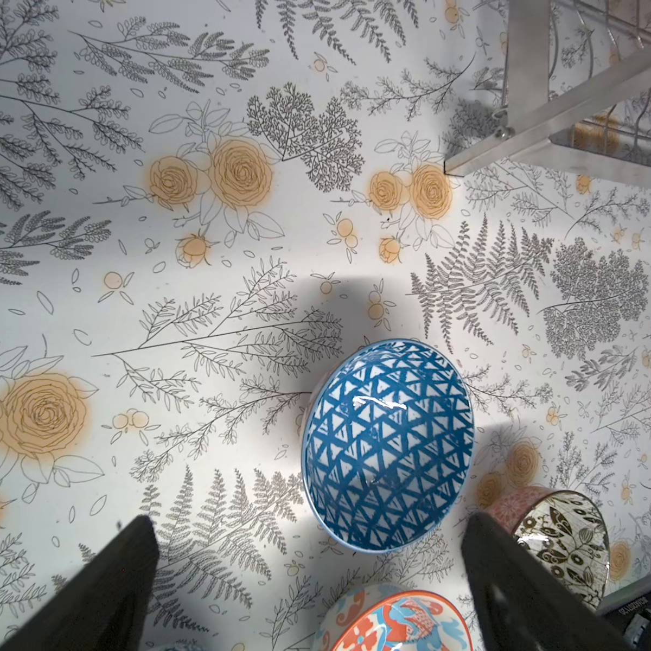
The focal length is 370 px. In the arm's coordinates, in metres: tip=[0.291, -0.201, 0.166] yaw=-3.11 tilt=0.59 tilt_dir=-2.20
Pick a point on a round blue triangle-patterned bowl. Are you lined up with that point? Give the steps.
Round blue triangle-patterned bowl: at (389, 445)
Going straight down, the gripper lands at: (217, 406)
Offset right in the picture ≈ 0.118 m
Offset up in the picture ≈ -0.034 m
Picture right, in the arm's axes = (cos(yaw), sin(yaw)) = (cos(-3.11), sin(-3.11)) = (-1.000, -0.032)
Picture up, in the arm's axes = (-sin(yaw), cos(yaw)) = (0.032, -1.000)
Move = offset right × picture right + offset up × picture up = 0.118 × (-1.000, -0.032) + (-0.034) × (0.032, -1.000) = (-0.119, 0.030) m
Target = tip + move = (0.291, -0.201) + (-0.119, 0.030) = (0.172, -0.171) m
Length of the move = √((-0.119)² + 0.030²) = 0.123 m
Lined up (within 0.02 m)? 0.123 ≥ 0.02, so no
